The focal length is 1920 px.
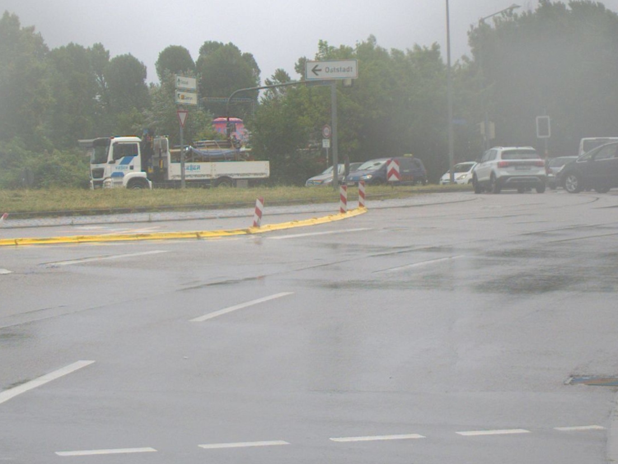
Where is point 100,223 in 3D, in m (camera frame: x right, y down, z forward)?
(-3.57, -0.13, 32.80)

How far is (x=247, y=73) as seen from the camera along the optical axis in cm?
4554

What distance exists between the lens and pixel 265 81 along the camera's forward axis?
45782 millimetres

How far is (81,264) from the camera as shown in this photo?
23.3 metres

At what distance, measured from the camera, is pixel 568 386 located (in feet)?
40.5

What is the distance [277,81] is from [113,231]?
49.6 ft

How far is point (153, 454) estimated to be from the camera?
9475 millimetres

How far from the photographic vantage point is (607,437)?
33.8 feet

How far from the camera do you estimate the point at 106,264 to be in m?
23.2

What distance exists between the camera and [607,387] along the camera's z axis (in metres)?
12.5

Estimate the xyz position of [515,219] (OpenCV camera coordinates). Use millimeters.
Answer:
(3609, -226, 33697)

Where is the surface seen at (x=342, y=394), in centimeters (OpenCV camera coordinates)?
(78, 383, 4585)

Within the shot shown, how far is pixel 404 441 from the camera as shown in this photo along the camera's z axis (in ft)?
33.7

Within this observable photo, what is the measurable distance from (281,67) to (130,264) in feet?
76.0
